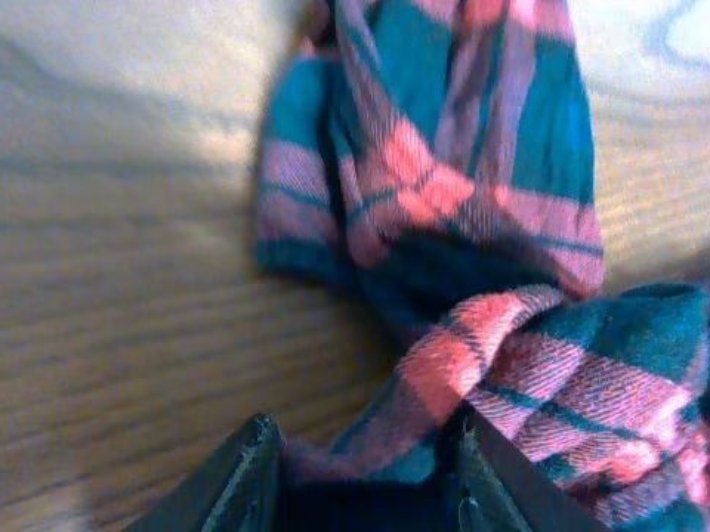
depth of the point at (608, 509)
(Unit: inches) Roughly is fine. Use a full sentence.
Along the camera's viewing axis, the point at (608, 509) is 4 in out.

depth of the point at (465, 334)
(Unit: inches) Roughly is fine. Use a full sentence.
Along the camera's viewing axis, the point at (465, 334) is 4 in out.

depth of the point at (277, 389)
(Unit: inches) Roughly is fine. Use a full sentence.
Along the camera's viewing axis, the point at (277, 389) is 5 in out.

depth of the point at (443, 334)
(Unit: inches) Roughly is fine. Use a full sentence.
Along the camera's viewing axis, the point at (443, 334) is 4 in out.

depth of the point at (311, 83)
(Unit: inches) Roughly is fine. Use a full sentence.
Along the camera's viewing axis, the point at (311, 83) is 6 in out.

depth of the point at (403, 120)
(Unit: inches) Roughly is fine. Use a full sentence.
Along the camera's viewing axis, the point at (403, 120) is 5 in out.

